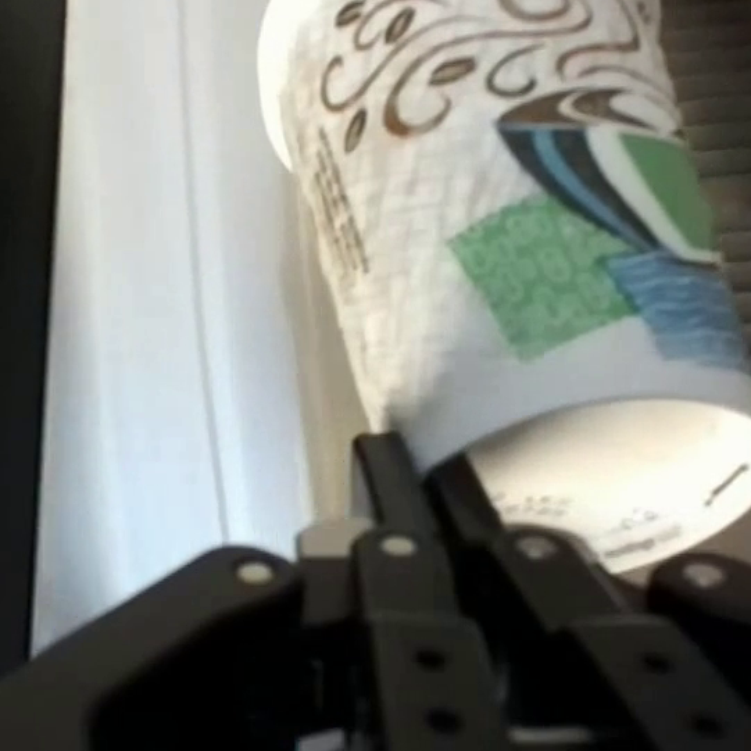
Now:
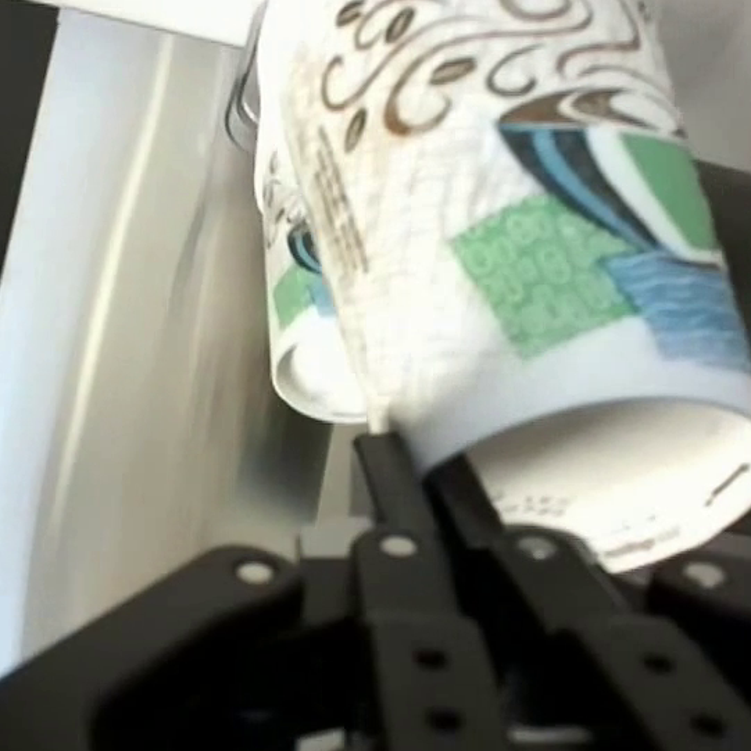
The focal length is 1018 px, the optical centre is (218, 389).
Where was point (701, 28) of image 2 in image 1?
out of view
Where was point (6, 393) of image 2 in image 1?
[96, 227]
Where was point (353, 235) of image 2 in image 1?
moved
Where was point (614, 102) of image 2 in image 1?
moved
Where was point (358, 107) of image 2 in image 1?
moved
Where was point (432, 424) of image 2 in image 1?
moved
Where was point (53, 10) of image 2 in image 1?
out of view
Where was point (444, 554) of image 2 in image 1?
on the gripper
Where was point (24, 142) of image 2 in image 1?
out of view
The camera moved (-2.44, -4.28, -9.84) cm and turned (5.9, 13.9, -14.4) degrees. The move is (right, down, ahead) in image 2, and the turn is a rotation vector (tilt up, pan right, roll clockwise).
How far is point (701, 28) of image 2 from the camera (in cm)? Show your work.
Match in image 1: out of view, so can't triangulate
Depth ≈ 60.7 cm
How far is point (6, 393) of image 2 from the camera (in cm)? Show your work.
Match in image 1: (96, 227)
Lens distortion: small
Without the rotation = (96, 227) rotated by (-5.9, -13.9, 14.4) degrees = (-127, 268)
Shift in x = -127 − 6 = -133 px
Pixels from centre = -127 − 218 = -345 px
Depth = (focal length × move right − pixels from centre × move ahead) / shift = (1018 × (-2.44) − (-345) × (-9.84)) / (-133) = (-2483.92 − 3394.8) / (-133) = -5878.72 / (-133) = 44.2 cm
